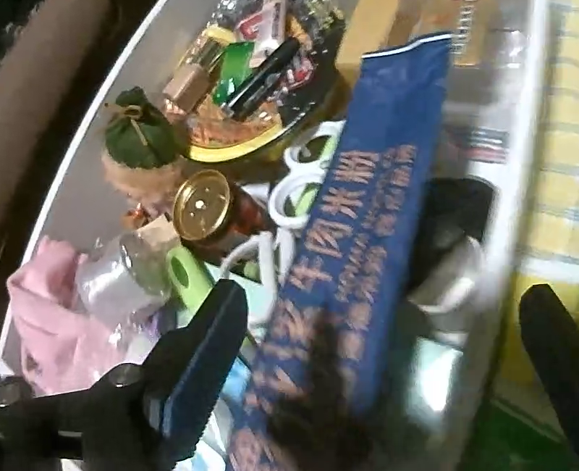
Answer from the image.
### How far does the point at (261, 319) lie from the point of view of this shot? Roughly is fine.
10 in

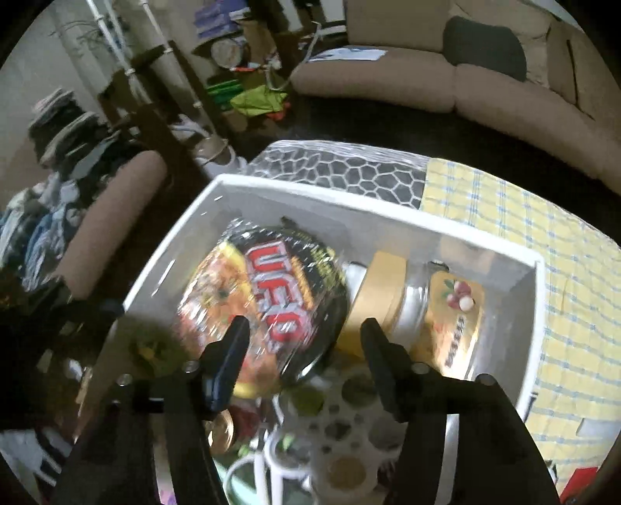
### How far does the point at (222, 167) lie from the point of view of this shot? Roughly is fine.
40 in

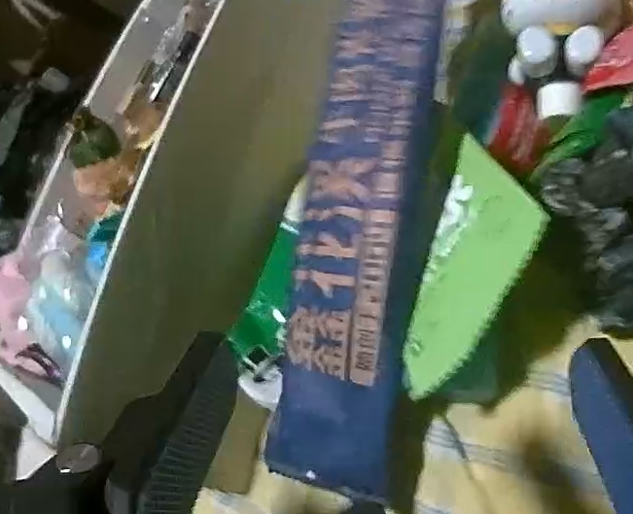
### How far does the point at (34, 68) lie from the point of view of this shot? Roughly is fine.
46 in

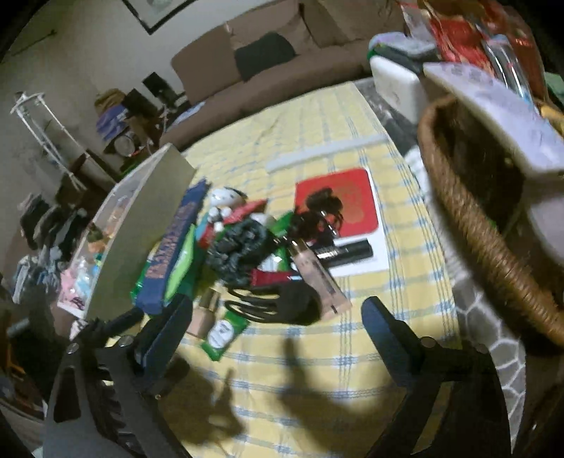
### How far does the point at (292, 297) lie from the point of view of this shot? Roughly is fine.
7 in

